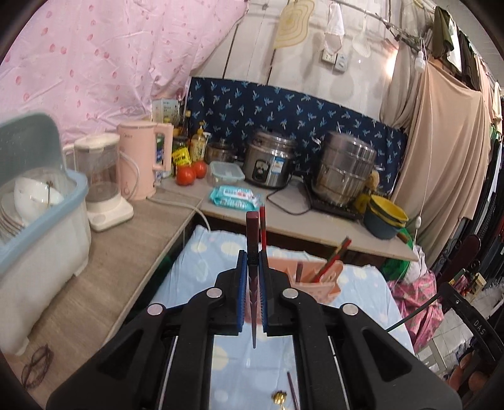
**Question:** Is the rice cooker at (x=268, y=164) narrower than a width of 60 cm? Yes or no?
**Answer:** Yes

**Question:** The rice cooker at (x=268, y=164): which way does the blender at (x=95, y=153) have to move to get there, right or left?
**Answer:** Right

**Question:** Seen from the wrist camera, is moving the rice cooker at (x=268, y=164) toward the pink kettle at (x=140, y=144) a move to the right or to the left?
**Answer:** Left

